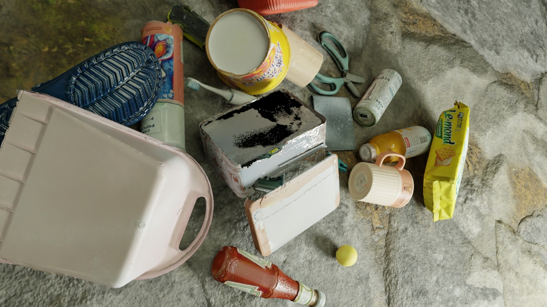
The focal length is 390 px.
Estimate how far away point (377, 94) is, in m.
0.852
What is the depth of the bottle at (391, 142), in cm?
86.4
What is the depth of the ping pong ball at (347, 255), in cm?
74.8
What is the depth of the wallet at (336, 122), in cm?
82.6
